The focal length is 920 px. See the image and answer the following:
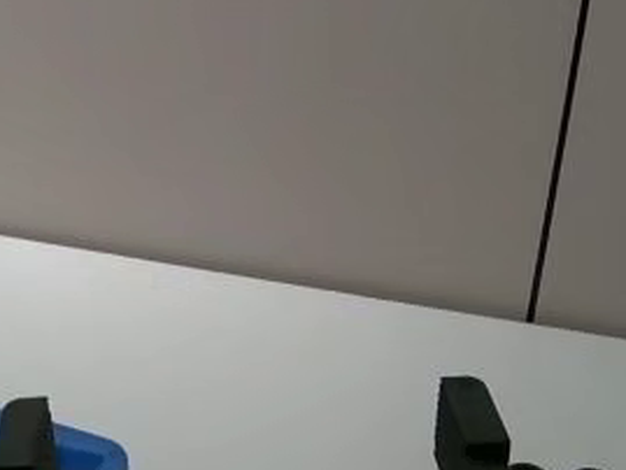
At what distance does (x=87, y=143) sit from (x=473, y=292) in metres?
0.271

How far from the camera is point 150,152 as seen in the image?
1.969ft

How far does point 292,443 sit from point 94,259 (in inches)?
8.79

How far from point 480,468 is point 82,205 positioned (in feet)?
1.689

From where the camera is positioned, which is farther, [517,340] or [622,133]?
[517,340]

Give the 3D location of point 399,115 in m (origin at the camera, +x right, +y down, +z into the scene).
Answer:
(0.050, -0.072, 0.553)

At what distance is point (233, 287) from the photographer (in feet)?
1.968

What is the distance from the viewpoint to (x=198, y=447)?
1.500ft

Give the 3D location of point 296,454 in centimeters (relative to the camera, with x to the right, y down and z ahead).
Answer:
(-0.9, 10.8, 46.0)

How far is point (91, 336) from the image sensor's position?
1.761 ft

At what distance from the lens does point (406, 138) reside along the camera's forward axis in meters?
0.559

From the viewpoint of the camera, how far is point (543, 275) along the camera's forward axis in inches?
22.82

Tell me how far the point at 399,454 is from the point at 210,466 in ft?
0.305

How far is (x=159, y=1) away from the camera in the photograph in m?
0.553

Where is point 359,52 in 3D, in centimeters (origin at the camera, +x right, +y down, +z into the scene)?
(2.6, -10.8, 54.2)

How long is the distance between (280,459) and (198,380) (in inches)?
2.95

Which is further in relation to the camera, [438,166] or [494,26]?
[438,166]

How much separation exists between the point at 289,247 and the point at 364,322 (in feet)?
0.243

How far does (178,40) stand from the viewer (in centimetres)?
56.2

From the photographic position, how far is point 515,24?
0.517 meters
